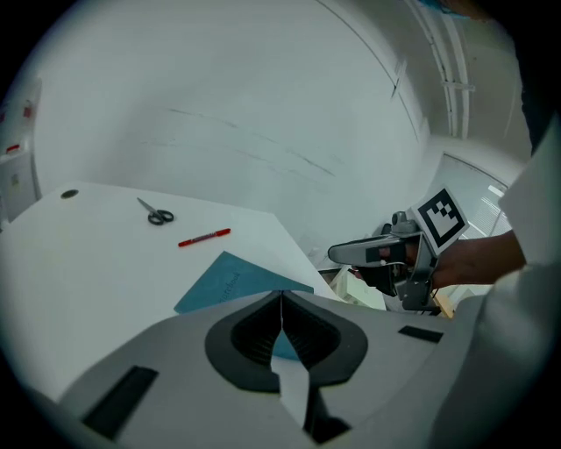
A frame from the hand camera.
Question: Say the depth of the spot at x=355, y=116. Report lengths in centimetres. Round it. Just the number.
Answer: 67

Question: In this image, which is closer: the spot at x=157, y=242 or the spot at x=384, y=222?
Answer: spot at x=157, y=242

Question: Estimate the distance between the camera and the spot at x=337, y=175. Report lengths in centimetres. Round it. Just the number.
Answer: 88

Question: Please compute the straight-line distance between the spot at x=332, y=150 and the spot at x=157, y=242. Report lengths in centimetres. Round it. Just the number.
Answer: 96

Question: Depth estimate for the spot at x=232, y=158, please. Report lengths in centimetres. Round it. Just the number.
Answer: 58

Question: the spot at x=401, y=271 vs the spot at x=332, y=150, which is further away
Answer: spot at x=332, y=150

